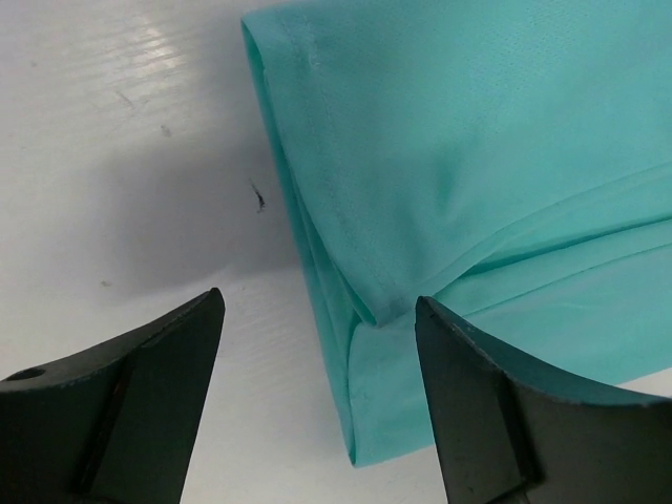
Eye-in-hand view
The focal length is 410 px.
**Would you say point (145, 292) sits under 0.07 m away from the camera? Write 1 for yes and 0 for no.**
0

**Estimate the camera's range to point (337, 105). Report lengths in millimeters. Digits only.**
149

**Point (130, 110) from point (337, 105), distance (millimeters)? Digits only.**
71

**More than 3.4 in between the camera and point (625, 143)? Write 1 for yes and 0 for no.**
1

